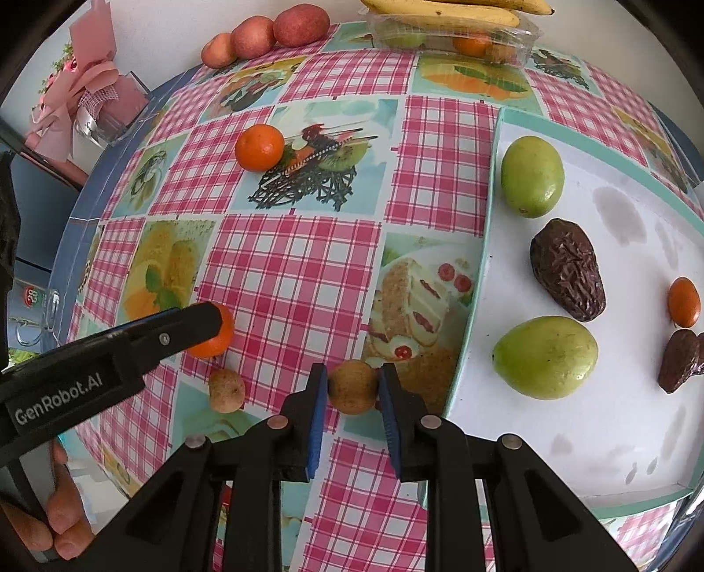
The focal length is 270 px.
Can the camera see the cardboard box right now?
No.
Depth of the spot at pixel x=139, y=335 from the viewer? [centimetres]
7.7 cm.
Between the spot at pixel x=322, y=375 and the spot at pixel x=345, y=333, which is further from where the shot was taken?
The spot at pixel x=345, y=333.
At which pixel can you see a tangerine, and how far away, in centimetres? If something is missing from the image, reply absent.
x=221, y=339, 13.6 cm
